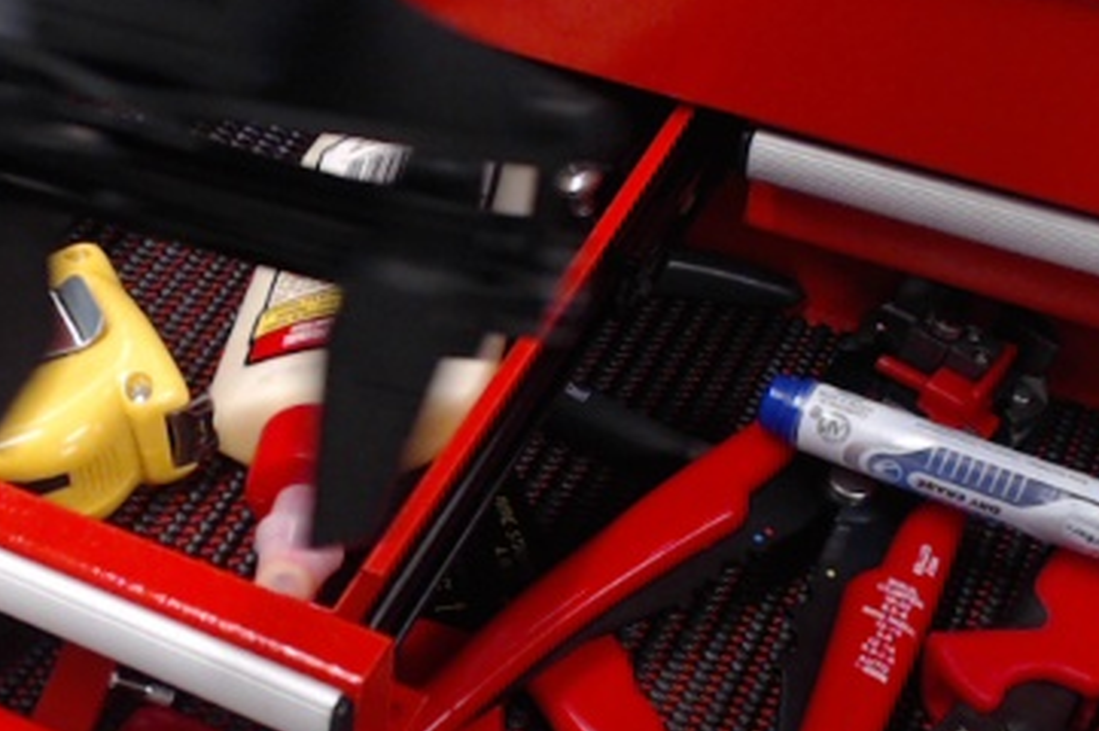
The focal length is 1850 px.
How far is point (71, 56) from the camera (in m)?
0.199
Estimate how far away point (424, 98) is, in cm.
19.9
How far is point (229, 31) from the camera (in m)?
0.193
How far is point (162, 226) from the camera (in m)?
0.221
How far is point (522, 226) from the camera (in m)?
0.206
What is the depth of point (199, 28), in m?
0.192
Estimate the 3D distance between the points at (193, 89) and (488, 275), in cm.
3.9
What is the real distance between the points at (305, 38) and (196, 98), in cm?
1.6
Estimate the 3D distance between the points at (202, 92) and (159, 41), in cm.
0.7
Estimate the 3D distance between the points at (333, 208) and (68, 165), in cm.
3.3
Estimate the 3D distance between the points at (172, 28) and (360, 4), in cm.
2.7
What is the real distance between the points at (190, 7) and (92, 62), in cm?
1.4
